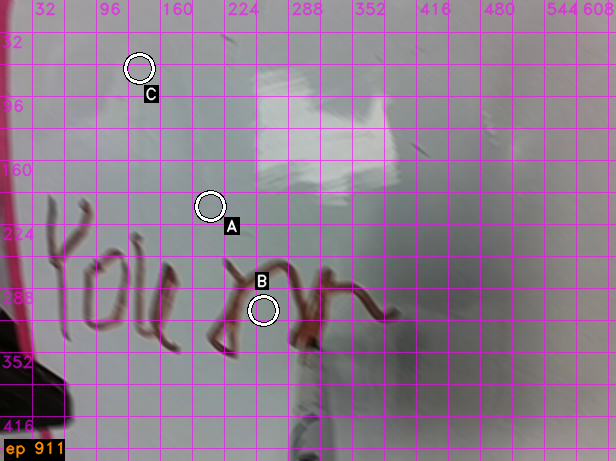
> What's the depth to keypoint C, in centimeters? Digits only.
14.2
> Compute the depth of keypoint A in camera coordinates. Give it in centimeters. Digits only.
15.0
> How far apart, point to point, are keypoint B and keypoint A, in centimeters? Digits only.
3.4
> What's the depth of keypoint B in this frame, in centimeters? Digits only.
15.6
